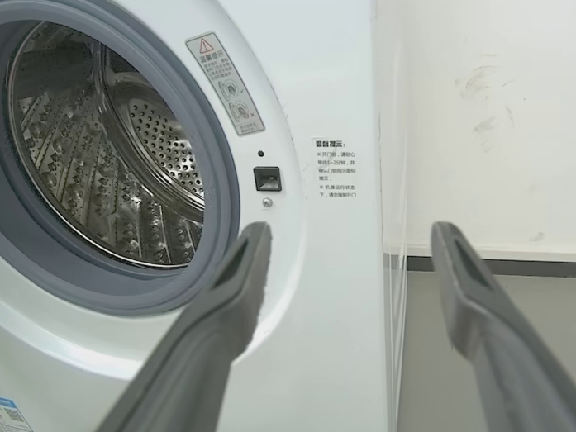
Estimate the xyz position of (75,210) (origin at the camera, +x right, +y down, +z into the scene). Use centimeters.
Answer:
(-29.8, -0.9, 61.7)

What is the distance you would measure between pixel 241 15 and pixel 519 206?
32.25 inches

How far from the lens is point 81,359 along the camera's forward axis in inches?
21.41

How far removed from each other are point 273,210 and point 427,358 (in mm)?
564

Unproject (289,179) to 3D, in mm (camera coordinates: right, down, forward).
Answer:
(2, -32, 351)

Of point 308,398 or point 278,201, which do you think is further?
point 308,398

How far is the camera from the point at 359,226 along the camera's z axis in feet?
1.083

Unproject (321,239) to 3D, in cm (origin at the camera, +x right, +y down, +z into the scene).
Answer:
(2.9, 1.9, 34.6)

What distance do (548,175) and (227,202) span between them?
2.508ft

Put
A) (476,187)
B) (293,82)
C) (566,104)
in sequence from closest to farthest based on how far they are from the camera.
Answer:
(293,82)
(566,104)
(476,187)

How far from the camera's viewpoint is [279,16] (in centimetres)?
27.7

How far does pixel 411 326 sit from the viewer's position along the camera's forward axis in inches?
33.42

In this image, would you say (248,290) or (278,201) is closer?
(248,290)

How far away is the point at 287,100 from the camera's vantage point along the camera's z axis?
0.301 m

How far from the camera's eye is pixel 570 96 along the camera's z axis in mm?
743

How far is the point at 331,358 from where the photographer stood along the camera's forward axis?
1.333ft

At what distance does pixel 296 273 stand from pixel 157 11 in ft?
0.789

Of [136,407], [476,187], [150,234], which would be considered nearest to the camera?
[136,407]

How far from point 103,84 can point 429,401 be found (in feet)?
2.658

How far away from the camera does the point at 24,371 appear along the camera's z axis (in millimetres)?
586

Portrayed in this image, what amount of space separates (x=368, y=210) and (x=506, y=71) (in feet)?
2.129

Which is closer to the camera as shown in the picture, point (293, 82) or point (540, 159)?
point (293, 82)

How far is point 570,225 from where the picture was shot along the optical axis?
0.847 m
